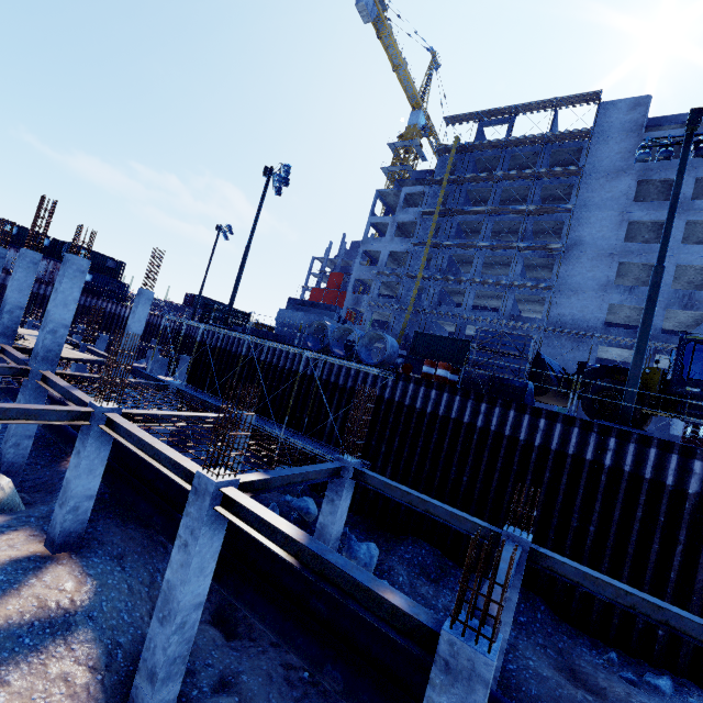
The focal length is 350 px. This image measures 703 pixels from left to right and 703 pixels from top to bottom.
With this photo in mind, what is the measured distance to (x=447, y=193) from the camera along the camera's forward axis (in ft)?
145

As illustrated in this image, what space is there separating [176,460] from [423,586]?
884 cm

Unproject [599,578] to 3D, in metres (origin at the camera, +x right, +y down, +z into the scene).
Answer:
(5.24, 4.79, 7.43)

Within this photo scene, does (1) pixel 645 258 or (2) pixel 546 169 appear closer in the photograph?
(1) pixel 645 258

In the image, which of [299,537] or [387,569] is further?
[387,569]

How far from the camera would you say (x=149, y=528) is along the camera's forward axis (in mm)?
11680

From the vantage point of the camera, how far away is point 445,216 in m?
42.0

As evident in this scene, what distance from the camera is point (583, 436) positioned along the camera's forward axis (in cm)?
1167

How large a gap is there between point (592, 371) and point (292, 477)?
46.1ft

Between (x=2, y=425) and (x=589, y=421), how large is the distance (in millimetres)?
25938

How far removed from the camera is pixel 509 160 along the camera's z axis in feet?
129

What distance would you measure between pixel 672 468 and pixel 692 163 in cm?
3520

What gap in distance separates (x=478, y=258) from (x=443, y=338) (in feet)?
37.6

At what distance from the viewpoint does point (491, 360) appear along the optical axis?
45.2 ft

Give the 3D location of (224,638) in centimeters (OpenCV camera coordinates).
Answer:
(-339, 768, 940)

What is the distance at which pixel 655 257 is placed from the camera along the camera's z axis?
30.9m

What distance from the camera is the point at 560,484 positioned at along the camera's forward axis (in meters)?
11.6

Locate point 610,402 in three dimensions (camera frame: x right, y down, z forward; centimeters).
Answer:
(1041, 206, 1415)

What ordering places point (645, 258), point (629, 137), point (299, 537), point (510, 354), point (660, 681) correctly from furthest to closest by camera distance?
point (629, 137), point (645, 258), point (510, 354), point (660, 681), point (299, 537)

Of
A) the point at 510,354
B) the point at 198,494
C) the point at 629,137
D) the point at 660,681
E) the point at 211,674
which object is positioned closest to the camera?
the point at 198,494

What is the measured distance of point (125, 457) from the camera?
40.4 feet

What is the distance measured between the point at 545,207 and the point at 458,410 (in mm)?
30757

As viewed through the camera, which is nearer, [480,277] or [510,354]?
[510,354]
